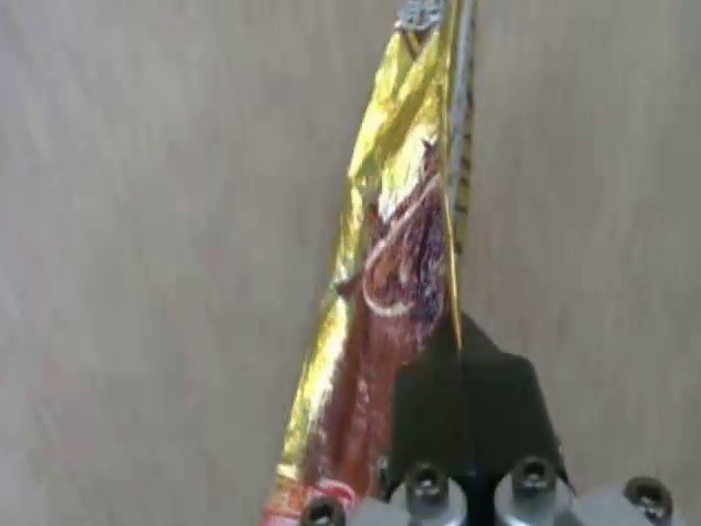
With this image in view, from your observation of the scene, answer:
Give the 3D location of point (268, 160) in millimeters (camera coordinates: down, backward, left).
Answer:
(-26, -193, 27)

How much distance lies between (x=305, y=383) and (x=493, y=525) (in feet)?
0.249

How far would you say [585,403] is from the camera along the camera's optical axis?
165mm

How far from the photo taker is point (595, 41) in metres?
0.214

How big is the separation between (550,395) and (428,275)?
53mm

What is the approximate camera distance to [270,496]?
15.7 cm

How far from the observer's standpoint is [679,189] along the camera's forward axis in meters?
0.191

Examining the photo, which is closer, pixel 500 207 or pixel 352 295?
pixel 352 295

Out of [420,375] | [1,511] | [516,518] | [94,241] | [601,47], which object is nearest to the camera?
[516,518]

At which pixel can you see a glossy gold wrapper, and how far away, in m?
[389, 258], 0.155 m

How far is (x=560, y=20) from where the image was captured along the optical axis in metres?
0.217

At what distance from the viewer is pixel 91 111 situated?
19.9 cm

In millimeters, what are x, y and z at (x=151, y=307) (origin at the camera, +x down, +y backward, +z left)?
(10, -176, 60)

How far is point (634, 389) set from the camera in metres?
0.167

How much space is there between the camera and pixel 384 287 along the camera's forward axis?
6.09 inches

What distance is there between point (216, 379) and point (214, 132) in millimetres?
67

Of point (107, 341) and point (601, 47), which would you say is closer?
point (107, 341)
